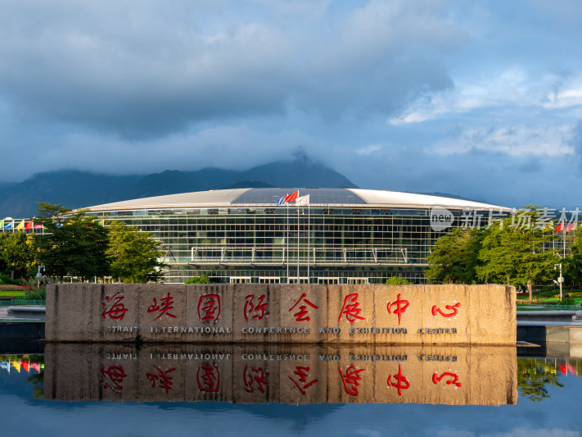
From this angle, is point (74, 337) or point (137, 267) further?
point (137, 267)

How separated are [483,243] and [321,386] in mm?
46757

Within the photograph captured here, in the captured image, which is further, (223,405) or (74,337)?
(74,337)

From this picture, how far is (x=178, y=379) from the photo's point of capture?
70.4ft

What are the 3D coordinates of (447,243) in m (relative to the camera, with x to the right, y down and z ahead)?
(18.24, 2.96, 70.97)

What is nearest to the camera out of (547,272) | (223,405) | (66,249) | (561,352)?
(223,405)

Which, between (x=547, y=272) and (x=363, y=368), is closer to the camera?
(x=363, y=368)

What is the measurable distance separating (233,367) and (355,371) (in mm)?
4787

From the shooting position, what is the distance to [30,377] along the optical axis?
72.5 feet

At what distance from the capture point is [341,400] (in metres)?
18.6

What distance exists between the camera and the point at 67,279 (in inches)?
2634

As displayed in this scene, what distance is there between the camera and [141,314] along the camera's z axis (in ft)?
102

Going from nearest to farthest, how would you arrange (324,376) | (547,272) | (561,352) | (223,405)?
(223,405), (324,376), (561,352), (547,272)

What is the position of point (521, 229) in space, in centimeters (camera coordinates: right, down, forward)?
(2398, 111, 6328)

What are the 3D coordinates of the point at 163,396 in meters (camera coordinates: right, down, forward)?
(-3.99, 5.54, 18.88)

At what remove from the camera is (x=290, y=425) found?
52.5 feet

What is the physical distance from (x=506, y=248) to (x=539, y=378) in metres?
39.8

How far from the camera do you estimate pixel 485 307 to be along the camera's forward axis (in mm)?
31274

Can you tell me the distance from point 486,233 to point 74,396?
181 ft

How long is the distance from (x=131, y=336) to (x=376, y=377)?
14.4 meters

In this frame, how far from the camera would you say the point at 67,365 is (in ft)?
79.9

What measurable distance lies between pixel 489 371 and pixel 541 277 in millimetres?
41378

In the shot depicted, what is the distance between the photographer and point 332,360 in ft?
86.0
